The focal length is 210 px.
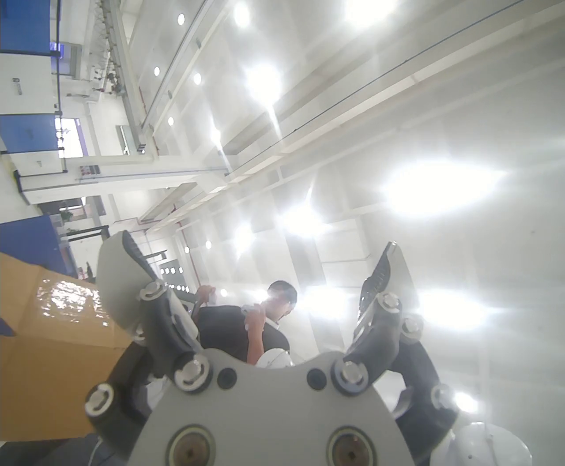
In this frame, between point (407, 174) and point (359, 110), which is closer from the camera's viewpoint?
point (407, 174)

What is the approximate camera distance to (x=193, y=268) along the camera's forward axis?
26.871 ft

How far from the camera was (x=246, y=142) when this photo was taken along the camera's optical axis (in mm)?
6982

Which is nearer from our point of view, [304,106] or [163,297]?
[163,297]

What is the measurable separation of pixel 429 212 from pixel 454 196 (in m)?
0.481

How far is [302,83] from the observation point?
16.349ft

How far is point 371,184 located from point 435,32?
277.3cm

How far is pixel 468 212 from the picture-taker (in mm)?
3460

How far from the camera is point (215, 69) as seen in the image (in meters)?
4.918

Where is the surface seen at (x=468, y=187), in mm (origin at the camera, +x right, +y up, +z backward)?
(3275, 759, -3398)

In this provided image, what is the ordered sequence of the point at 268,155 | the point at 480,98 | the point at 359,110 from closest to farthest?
1. the point at 480,98
2. the point at 359,110
3. the point at 268,155

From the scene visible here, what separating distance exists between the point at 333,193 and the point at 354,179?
663 mm

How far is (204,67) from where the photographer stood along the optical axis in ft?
16.056

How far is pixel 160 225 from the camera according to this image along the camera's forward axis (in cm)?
782.1

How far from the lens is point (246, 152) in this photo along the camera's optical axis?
7341 mm

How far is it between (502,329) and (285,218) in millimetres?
5236

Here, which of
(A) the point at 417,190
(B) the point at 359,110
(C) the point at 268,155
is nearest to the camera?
(A) the point at 417,190

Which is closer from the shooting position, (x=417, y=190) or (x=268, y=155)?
(x=417, y=190)

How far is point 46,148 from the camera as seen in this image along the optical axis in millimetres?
3998

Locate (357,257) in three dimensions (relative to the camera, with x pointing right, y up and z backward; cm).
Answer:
(210.8, -62.4, -533.3)

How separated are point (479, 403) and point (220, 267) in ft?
24.610

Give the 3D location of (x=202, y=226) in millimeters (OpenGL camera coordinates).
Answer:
(-2775, 240, -8131)

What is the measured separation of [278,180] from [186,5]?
15.040 ft
